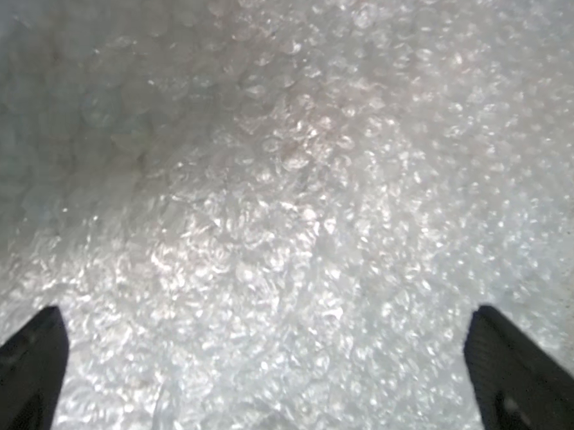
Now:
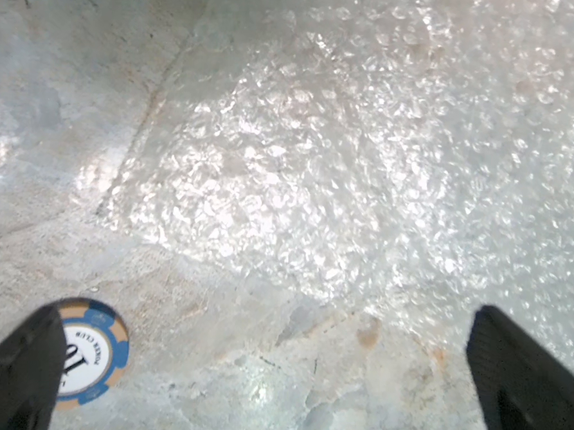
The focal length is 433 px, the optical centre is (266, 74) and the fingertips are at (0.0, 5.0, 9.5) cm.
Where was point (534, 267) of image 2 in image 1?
[386, 338]
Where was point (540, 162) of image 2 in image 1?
[344, 224]
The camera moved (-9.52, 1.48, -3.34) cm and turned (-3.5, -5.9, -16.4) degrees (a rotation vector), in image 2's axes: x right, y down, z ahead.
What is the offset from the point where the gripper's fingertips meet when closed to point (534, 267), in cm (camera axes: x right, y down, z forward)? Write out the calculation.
In image 1: (386, 338)
Lens distortion: small
With the camera's turn undone = (386, 338) rotated by (3.5, 5.9, 16.4) degrees = (353, 338)
Disparity in x = 353 - 534 = -181 px
Pixels from centre = 353 - 266 = 87 px
Depth = (focal length * move right - pixels from centre * move ahead) / disparity = (433 * (-9.52) - 87 * (-3.34)) / (-181) = (-4122.16 - (-290.58)) / (-181) = -3831.58 / (-181) = 21.2 cm
Right of the camera: about 13.2 cm
Down from the camera: about 8.8 cm
Offset = (right, down, depth) - fingertips = (13.2, 8.8, 21.2) - (0.0, 5.0, 9.5) = (13.2, 3.8, 11.7) cm
Is that point where the fingertips would close? no
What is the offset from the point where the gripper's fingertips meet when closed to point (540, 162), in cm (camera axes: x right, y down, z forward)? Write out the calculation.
In image 1: (344, 224)
Lens distortion: small
With the camera's turn undone = (344, 224) rotated by (3.5, 5.9, 16.4) degrees = (346, 220)
Disparity in x = 346 - 540 = -194 px
Pixels from centre = 346 - 266 = 80 px
Depth = (focal length * move right - pixels from centre * move ahead) / disparity = (433 * (-9.52) - 80 * (-3.34)) / (-194) = (-4122.16 - (-267.2)) / (-194) = -3854.96 / (-194) = 19.9 cm
Right of the camera: about 12.7 cm
Down from the camera: about 3.7 cm
Offset = (right, down, depth) - fingertips = (12.7, 3.7, 19.9) - (0.0, 5.0, 9.5) = (12.7, -1.3, 10.4) cm
Is that point where the fingertips would close? no
